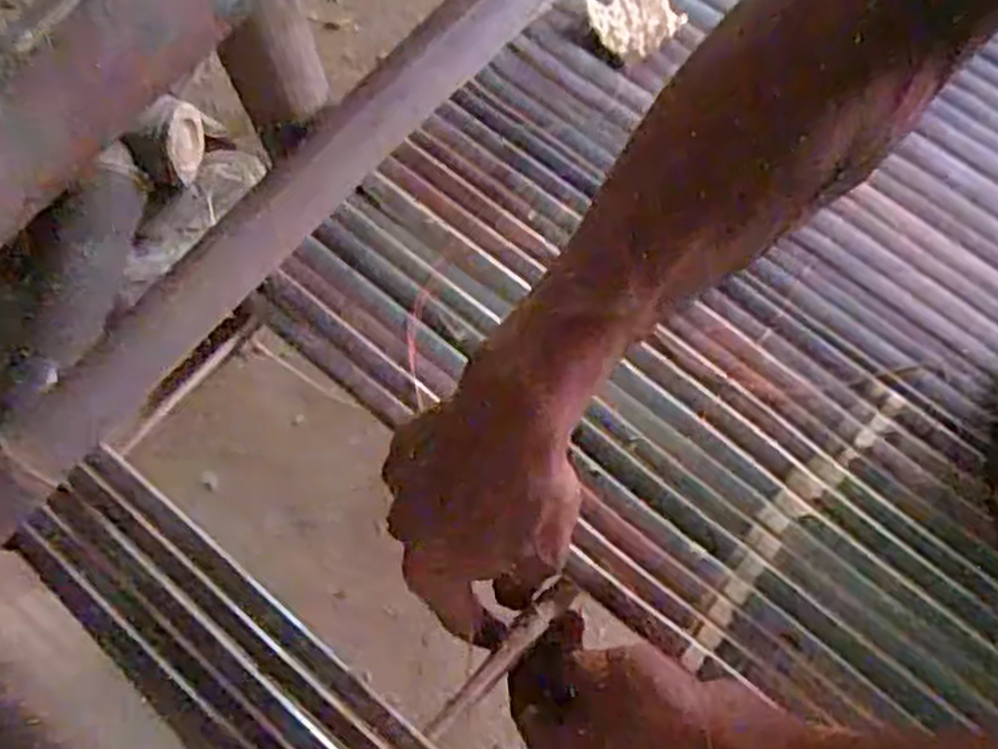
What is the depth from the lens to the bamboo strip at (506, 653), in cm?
43.2
